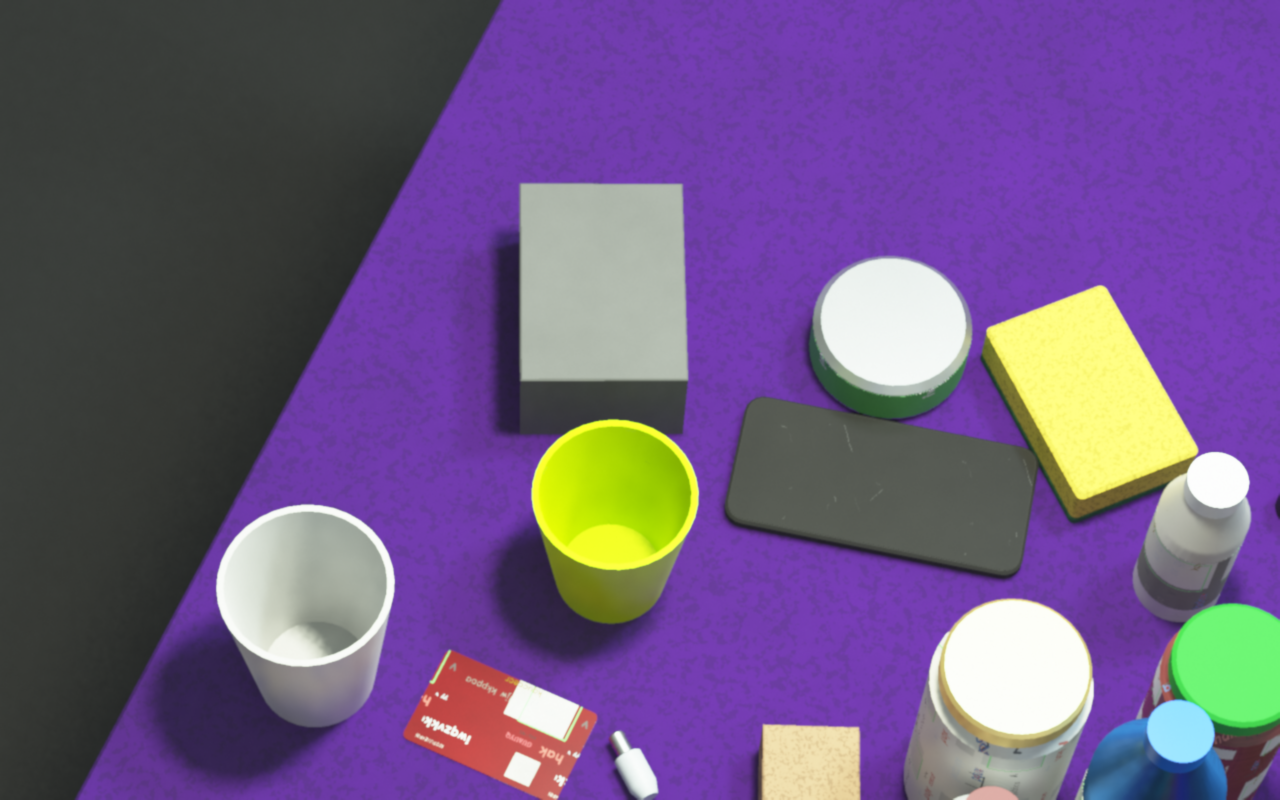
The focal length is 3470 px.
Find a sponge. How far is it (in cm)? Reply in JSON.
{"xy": [1087, 404], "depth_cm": 183.0}
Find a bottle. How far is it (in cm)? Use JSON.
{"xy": [1193, 539], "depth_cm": 173.1}
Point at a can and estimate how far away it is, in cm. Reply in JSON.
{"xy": [890, 337], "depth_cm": 184.2}
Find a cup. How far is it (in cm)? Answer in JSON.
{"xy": [308, 610], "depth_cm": 177.8}
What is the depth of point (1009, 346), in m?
1.84
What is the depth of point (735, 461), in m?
1.83
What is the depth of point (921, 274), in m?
1.86
